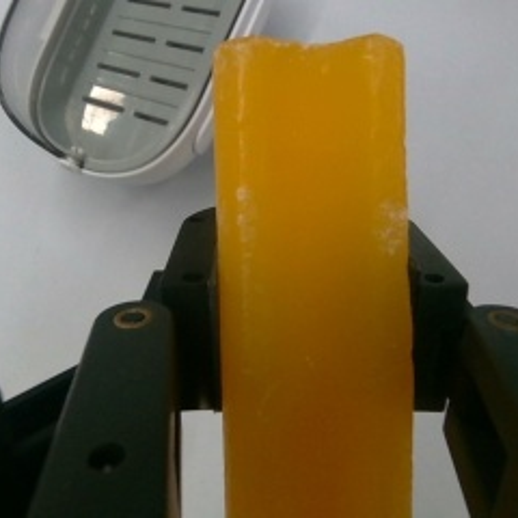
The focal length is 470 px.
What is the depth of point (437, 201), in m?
0.22
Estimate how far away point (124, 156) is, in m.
0.19
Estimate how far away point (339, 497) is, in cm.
7.9
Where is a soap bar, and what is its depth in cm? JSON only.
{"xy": [314, 283], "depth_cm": 7.8}
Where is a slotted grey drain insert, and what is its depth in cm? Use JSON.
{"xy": [132, 74], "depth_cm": 20.1}
